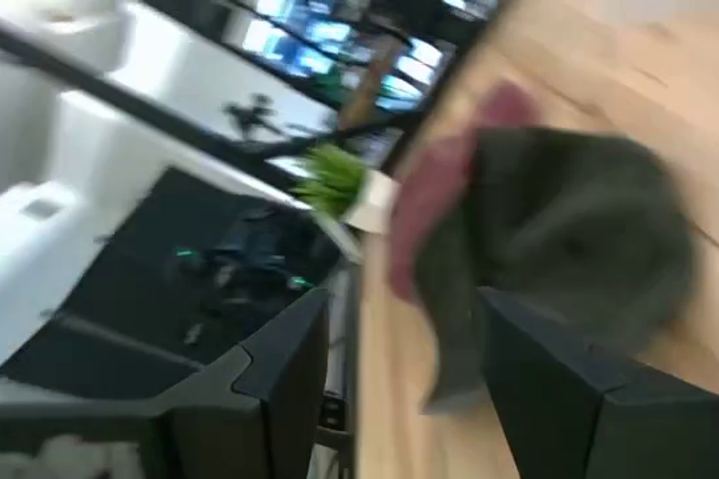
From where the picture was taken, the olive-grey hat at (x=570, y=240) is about 28 cm away.
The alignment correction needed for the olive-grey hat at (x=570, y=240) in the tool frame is 12 cm right and 4 cm down.
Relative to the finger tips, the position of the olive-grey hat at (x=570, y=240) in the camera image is higher.
